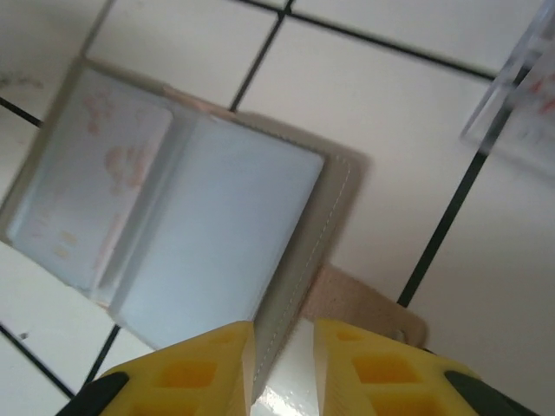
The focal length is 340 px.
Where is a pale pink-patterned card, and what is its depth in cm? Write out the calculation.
Position in the image: (72, 216)
Opposite edges: (47, 269), (130, 88)
Size in the image = √((130 − 47)² + (269 − 88)²) = 199 px
Real size ≈ 9.5 cm
Depth = focal length × real size ÷ size in the image = 340 × 9.5 ÷ 199 = 16.2 cm
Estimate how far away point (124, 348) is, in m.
0.151
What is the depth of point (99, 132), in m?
0.161
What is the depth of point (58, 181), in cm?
16.5
